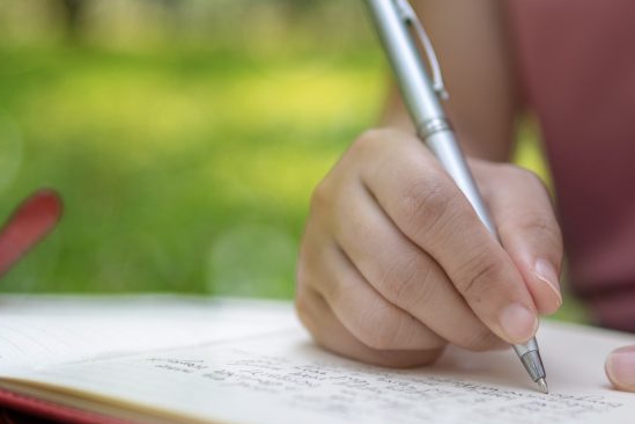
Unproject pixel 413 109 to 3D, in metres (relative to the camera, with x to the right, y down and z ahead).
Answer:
(0.08, -0.08, 0.73)

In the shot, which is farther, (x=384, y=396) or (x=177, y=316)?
(x=177, y=316)

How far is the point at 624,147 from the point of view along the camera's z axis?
99 centimetres

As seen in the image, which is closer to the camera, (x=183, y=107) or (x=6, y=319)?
(x=6, y=319)

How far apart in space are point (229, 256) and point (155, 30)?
34.8 feet

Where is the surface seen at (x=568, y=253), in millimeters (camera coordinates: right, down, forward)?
(295, 48, 1094)

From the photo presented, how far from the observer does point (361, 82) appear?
491cm

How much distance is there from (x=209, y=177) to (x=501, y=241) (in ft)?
7.71

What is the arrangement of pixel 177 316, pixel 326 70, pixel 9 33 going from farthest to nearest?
pixel 9 33
pixel 326 70
pixel 177 316

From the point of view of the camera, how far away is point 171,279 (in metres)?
2.04

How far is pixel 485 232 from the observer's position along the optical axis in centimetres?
58

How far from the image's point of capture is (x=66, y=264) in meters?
2.01

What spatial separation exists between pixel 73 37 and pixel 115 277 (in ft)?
21.2

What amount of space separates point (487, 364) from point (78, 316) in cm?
35

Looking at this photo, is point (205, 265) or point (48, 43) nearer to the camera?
point (205, 265)

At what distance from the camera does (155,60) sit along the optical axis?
5.74m

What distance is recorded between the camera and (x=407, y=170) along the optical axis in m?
0.61

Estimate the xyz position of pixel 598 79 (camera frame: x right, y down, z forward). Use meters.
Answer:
(0.30, -0.14, 0.99)

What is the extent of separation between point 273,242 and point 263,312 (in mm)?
1474

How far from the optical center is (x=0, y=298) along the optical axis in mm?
999

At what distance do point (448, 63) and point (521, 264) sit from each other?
1.65 ft

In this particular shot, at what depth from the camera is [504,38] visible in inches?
44.3

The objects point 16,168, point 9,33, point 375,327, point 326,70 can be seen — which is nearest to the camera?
point 375,327
